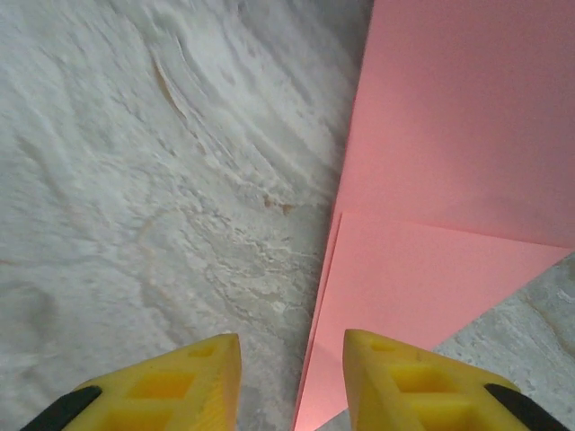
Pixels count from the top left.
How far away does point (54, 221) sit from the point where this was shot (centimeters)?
Seen from the camera, point (54, 221) lies at a depth of 13 centimetres.
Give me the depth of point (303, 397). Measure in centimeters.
In this image, the depth of point (303, 397) is roughly 14 centimetres.
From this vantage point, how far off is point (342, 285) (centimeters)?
Point (342, 285) appears at a camera distance of 14 centimetres.
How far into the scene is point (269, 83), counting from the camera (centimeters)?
The camera's distance to point (269, 83) comes out to 13 centimetres.
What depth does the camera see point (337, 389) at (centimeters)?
Seen from the camera, point (337, 389) lies at a depth of 14 centimetres.
